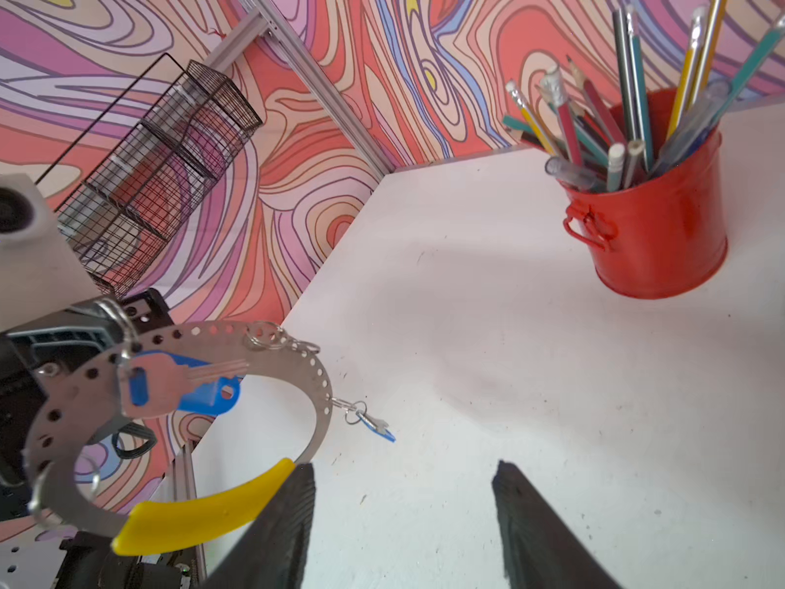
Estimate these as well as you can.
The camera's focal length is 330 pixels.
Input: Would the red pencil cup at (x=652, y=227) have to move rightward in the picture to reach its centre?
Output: no
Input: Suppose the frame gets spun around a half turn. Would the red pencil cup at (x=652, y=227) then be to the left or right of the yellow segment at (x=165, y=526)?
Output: left
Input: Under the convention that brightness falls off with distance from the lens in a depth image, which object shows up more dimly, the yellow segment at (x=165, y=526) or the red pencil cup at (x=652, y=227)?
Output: the red pencil cup
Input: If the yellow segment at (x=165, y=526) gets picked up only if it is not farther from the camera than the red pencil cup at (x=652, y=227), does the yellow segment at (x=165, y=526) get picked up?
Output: yes
